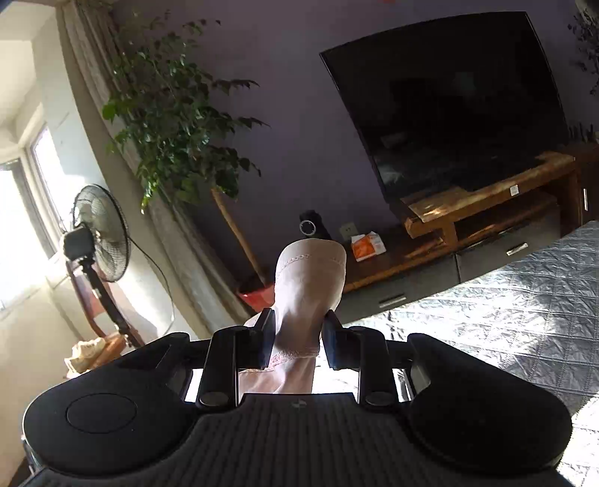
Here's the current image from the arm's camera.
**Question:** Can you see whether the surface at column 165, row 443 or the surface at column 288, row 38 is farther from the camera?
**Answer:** My answer is the surface at column 288, row 38.

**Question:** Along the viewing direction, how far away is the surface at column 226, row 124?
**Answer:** The depth is 0.978 meters.

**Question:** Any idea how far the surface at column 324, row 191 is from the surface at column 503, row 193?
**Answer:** Somewhere around 0.703 meters.

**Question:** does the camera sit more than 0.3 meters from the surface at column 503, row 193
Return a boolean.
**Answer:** True

